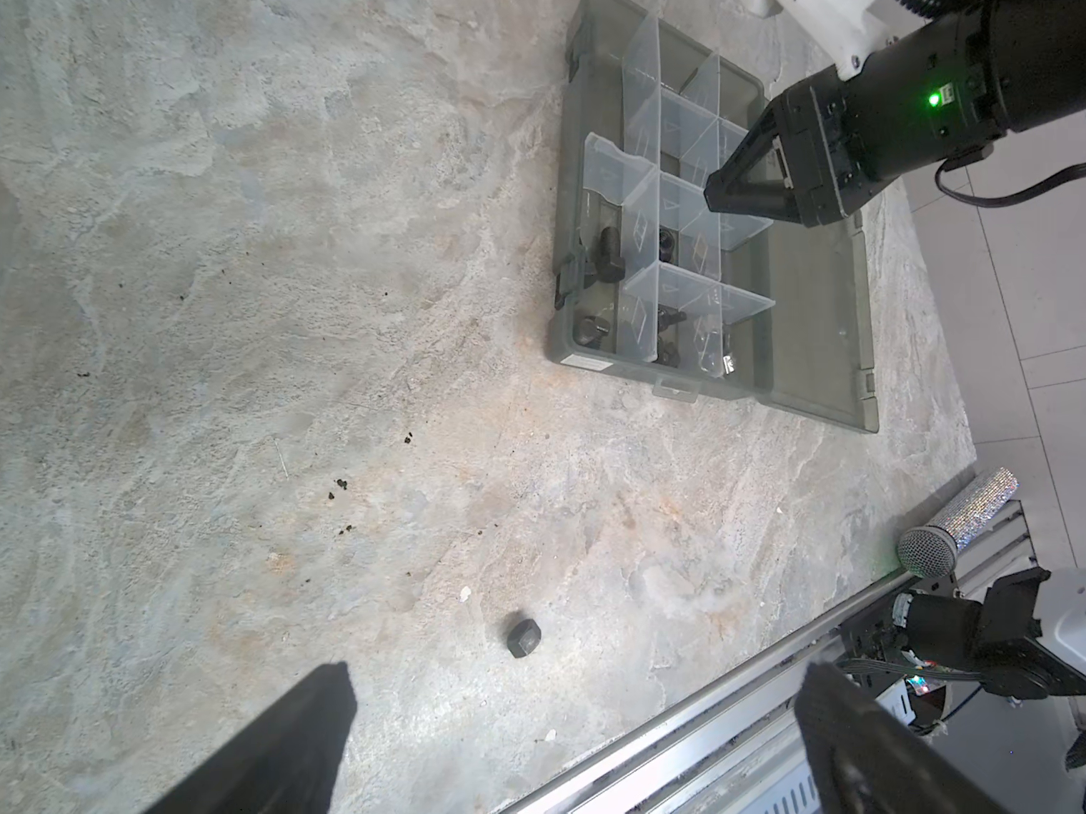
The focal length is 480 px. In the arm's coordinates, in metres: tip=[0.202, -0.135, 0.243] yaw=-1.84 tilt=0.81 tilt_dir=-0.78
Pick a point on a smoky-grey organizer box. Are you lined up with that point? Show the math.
Smoky-grey organizer box: at (735, 318)
Spot straight below the gripper: (398, 580)
Offset right in the image ≈ 0.283 m
Offset up in the image ≈ 0.206 m
Image right, in the arm's axes = (cos(yaw), sin(yaw)) = (cos(-1.84), sin(-1.84)) = (-0.266, -0.964)
Image up, in the arm's axes = (-sin(yaw), cos(yaw)) = (0.964, -0.266)
Move = offset right * image right + offset up * image up = 0.283 * (-0.266, -0.964) + 0.206 * (0.964, -0.266) = (0.123, -0.328) m
Goal = tip + move = (0.202, -0.135) + (0.123, -0.328) = (0.325, -0.463) m
Length of the move = sqrt(0.123^2 + (-0.328)^2) = 0.350 m
Lined up (within 0.02 m)? 0.350 >= 0.02, so no
